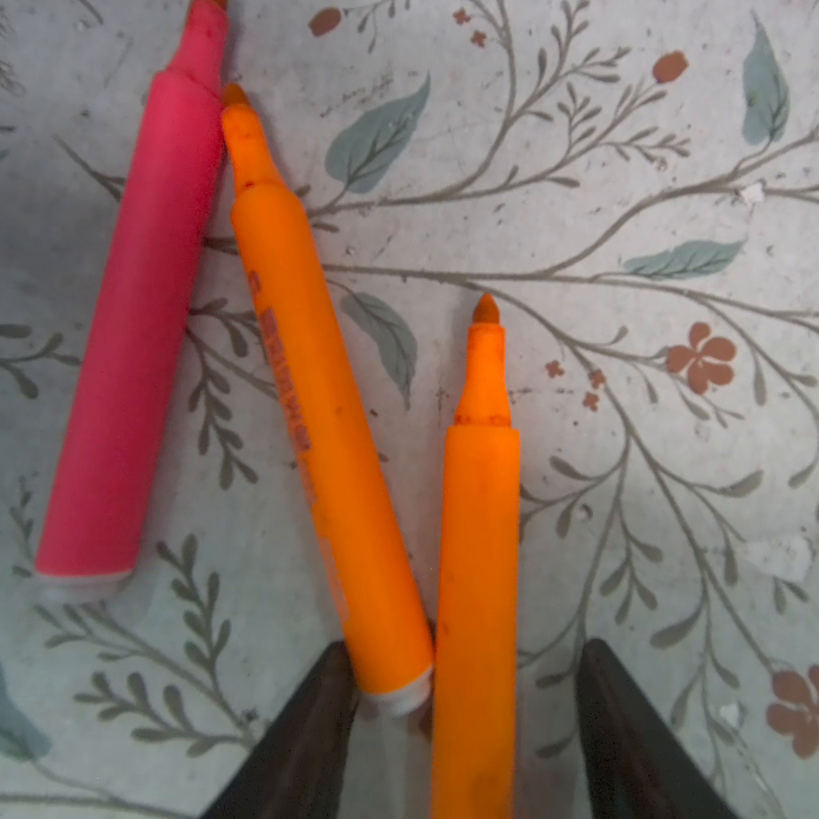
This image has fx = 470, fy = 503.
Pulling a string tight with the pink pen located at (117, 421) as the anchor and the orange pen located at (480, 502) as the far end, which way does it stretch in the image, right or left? right
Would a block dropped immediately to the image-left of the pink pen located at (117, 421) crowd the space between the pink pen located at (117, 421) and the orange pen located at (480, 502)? no
